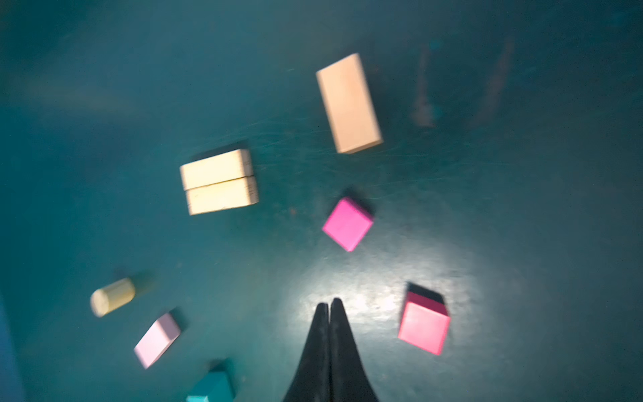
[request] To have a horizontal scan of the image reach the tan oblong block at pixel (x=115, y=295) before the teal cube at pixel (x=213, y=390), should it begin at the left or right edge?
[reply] Left
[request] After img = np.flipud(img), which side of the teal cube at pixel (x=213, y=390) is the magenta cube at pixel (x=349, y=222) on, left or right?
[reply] Right
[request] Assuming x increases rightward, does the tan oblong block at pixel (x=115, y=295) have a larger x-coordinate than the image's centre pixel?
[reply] No
